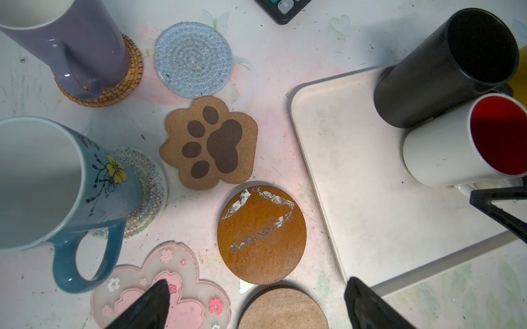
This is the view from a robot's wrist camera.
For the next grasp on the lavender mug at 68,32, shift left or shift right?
Left
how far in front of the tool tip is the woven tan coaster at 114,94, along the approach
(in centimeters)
20 centimeters
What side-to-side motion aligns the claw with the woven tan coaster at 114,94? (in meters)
Left by 0.18 meters
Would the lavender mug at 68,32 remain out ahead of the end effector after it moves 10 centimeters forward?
Yes
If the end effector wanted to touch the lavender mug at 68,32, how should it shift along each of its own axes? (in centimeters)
Left by 16 centimeters, then up by 12 centimeters, then forward by 14 centimeters
